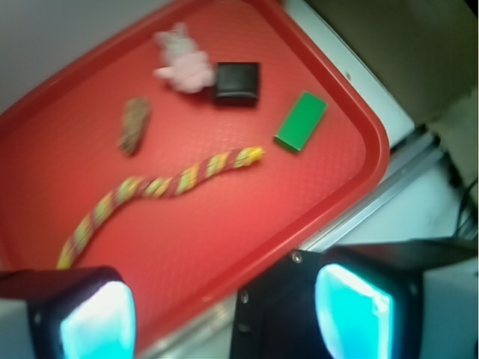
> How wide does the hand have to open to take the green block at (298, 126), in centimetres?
3 cm.
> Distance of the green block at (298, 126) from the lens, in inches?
10 in.
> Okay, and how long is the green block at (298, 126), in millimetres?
66 mm.
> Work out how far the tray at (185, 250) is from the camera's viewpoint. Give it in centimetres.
25 cm.
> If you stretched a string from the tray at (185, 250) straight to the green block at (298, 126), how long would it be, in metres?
0.17 m.
